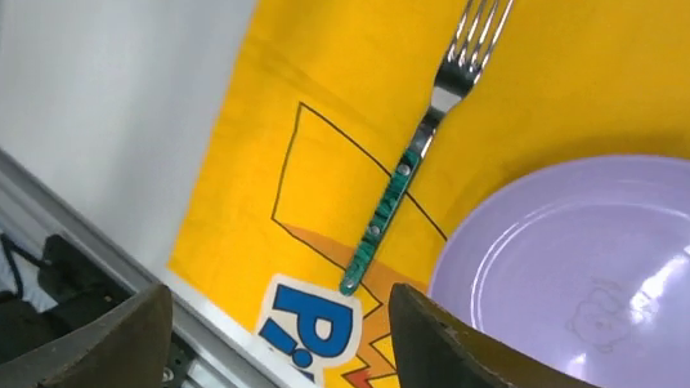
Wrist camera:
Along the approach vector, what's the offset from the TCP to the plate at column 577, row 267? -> ~86 mm
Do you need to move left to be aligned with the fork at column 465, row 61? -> no
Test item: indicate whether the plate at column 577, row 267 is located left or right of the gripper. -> right
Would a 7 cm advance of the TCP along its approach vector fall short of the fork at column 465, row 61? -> yes
